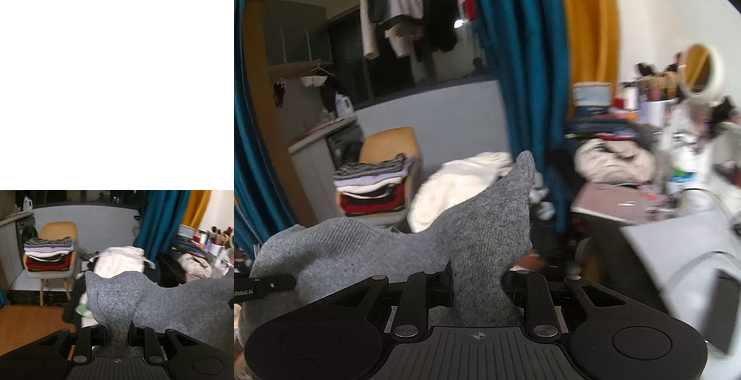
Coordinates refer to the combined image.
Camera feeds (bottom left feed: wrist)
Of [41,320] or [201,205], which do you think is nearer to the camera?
[201,205]

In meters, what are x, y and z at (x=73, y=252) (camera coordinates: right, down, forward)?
(-0.384, -0.289, 1.094)

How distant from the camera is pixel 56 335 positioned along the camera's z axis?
0.082m

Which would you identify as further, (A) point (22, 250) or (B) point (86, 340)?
(A) point (22, 250)

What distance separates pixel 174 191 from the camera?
2.341 ft

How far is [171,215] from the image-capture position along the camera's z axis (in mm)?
825

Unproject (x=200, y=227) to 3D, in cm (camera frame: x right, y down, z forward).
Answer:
(80.5, -57.2, 99.3)

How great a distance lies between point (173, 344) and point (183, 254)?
2.804 feet

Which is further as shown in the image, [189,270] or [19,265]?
[19,265]

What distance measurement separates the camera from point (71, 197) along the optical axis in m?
1.842

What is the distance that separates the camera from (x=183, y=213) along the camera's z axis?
2.640ft

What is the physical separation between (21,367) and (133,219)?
2.497 metres

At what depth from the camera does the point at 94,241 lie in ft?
7.680

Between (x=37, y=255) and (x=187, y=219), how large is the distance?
4.498 ft

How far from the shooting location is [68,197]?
182.7 cm

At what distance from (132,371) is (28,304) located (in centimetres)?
156.2

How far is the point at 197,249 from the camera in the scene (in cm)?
83.4
